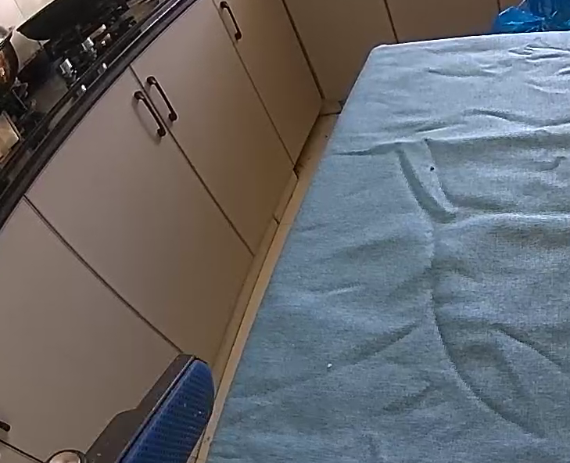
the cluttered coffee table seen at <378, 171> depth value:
No cluttered coffee table in view.
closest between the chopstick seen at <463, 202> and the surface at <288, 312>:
Not found.
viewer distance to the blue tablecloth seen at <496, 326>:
30.2 cm.
